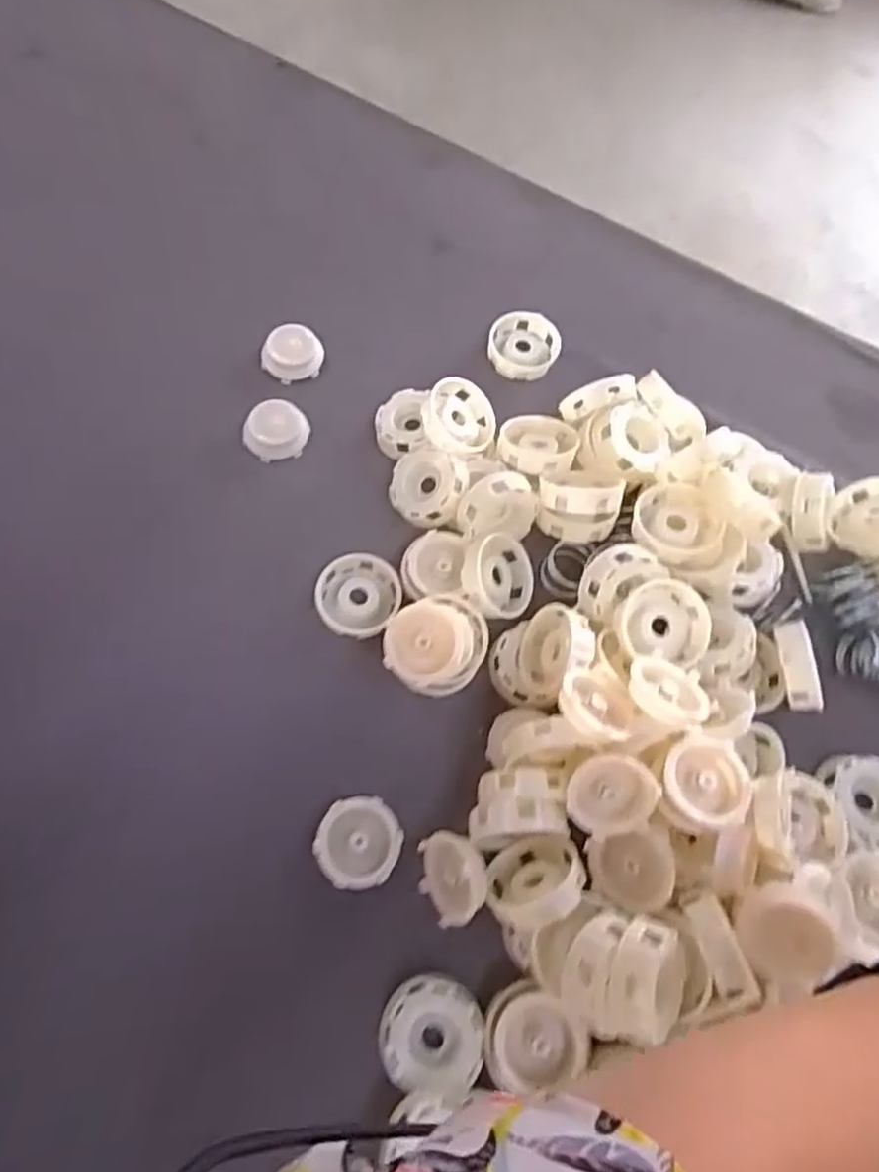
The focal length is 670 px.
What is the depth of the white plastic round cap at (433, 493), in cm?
52.8
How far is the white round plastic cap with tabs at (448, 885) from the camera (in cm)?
42.7
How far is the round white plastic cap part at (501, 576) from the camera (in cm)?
50.2
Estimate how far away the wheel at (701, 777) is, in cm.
41.7
